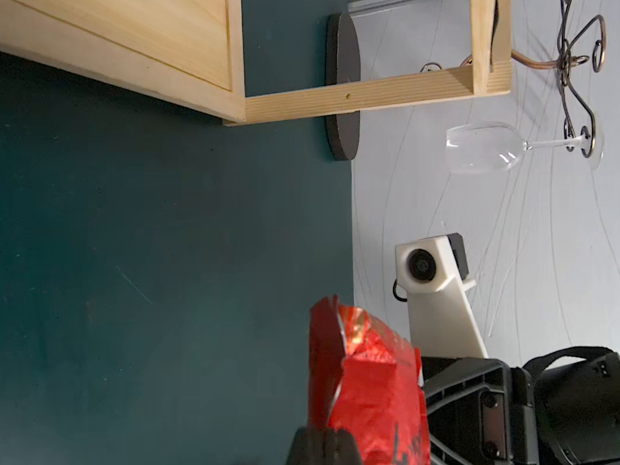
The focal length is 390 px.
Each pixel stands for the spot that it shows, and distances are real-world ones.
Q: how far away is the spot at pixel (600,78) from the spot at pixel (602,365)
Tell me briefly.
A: Just about 50.5 centimetres.
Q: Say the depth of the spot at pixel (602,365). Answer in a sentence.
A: It's 26.2 centimetres away.
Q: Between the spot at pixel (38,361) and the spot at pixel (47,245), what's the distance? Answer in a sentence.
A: It comes to 5.4 centimetres.
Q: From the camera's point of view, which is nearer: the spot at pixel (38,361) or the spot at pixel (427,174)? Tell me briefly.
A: the spot at pixel (38,361)
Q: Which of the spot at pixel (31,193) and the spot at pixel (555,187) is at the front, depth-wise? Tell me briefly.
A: The spot at pixel (31,193), it seems.
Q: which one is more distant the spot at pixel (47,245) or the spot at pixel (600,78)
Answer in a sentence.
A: The spot at pixel (600,78) lies farther out.
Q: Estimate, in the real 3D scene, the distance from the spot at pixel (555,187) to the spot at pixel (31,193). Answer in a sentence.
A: That's roughly 67.3 centimetres.
